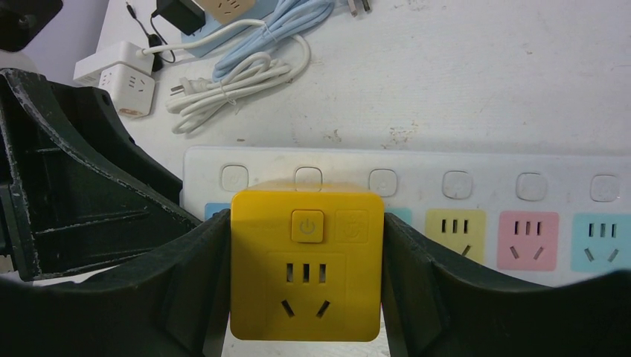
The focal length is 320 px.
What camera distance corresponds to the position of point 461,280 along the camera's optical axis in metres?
0.068

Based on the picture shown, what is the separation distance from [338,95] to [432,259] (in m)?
0.283

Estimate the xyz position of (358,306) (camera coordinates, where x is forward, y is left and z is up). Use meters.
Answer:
(0.122, -0.017, -0.049)

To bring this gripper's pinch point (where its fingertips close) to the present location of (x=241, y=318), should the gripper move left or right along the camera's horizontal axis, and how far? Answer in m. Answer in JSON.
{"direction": "left", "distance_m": 0.025}

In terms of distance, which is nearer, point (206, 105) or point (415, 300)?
point (415, 300)

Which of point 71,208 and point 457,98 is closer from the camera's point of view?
point 71,208

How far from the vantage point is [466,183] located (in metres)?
0.179

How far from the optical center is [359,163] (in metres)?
0.181

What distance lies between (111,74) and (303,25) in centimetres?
28.6

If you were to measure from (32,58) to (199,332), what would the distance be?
679 millimetres

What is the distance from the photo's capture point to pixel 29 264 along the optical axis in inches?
5.91

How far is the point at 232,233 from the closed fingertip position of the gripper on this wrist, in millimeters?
39

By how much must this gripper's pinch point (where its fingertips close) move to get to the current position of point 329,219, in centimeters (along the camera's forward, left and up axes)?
(-2.8, -0.9, 0.3)

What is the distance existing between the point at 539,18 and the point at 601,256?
0.683ft

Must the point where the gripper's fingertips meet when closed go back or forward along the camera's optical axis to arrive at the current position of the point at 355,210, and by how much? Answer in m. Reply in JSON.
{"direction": "back", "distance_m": 0.028}

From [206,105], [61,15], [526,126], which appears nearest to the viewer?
[526,126]

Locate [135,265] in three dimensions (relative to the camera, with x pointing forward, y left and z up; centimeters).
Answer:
(8.3, 4.6, -2.3)

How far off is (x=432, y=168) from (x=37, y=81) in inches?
8.10

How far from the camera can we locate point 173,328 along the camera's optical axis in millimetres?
78

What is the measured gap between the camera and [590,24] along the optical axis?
0.256 metres

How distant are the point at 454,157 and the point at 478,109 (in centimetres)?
12.8

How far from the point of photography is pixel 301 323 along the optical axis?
0.124 meters

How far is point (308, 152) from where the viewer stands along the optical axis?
182 millimetres

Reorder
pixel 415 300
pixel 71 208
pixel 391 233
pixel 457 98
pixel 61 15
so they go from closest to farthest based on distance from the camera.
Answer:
pixel 415 300
pixel 391 233
pixel 71 208
pixel 457 98
pixel 61 15

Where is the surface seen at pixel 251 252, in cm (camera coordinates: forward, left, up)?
(12.2, 2.3, -2.8)

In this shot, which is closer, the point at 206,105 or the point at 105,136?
the point at 105,136

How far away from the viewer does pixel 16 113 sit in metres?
0.147
